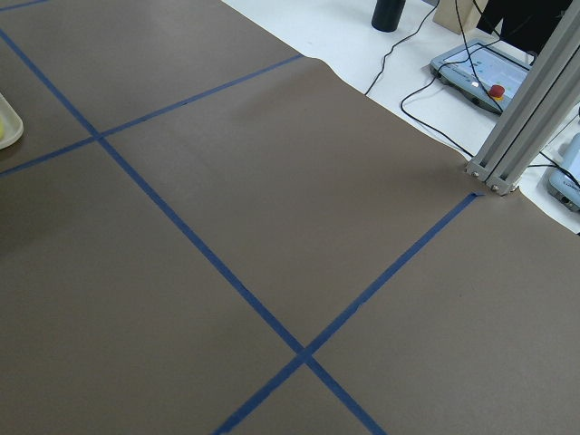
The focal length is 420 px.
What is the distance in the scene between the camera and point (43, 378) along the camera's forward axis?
1.206ft

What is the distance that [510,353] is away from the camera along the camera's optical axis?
44.1 cm

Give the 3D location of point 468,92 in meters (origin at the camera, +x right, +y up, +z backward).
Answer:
(0.399, 0.276, -0.938)

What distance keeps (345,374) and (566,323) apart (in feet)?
0.89

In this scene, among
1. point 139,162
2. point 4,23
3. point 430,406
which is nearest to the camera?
point 430,406

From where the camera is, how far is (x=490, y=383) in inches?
16.42

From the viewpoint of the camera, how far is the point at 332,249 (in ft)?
1.63

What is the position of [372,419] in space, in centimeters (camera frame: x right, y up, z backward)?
(7.5, -18.5, -38.1)

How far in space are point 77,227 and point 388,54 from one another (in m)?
0.84

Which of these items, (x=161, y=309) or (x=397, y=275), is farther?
(x=397, y=275)

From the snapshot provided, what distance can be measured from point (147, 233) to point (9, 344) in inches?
6.57

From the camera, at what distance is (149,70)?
68.3cm

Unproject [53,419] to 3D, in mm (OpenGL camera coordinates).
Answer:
(-199, -170, -349)

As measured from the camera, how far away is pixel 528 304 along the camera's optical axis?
1.588 feet

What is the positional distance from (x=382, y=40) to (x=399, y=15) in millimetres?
89

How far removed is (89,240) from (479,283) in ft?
1.48

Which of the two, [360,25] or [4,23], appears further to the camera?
[360,25]

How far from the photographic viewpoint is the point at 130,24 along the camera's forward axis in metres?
0.76

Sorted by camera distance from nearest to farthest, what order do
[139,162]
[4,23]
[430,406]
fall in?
1. [430,406]
2. [139,162]
3. [4,23]

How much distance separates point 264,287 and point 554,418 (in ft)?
1.02

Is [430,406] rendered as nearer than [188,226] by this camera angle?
Yes

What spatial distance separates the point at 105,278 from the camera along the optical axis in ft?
1.43

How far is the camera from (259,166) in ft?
1.88
